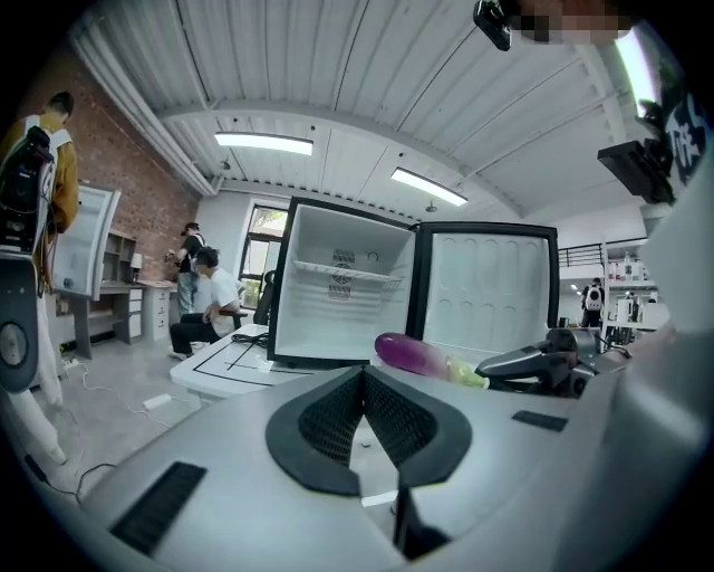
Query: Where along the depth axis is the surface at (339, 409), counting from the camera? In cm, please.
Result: 8.0 centimeters.
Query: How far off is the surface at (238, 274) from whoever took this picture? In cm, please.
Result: 296.3 centimeters.
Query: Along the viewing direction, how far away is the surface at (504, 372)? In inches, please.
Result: 5.6 inches.
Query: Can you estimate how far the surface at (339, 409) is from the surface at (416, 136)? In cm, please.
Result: 247.1 centimeters.
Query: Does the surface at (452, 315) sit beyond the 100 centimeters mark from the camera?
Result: No.
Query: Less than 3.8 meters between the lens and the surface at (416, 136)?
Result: Yes.
